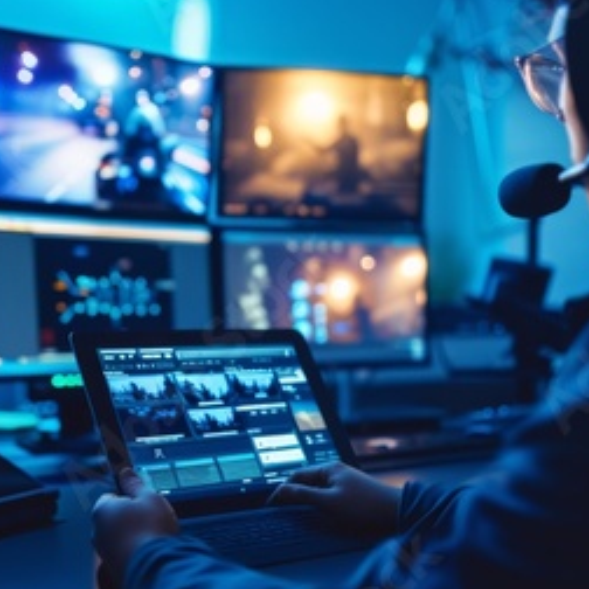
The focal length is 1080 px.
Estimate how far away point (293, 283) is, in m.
2.066
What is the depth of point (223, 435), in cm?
134.2
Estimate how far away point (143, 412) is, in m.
1.296
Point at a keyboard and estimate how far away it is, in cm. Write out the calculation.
Location: (272, 536)
Edge pixels: (181, 529), (372, 541)
Apparent size = sqrt((372 - 181)**2 + (541 - 529)**2) = 191 px
Actual size ~ 21.6 cm
Depth = focal length * actual size / apparent size = 1080 * 21.6 / 191 = 122.1 cm
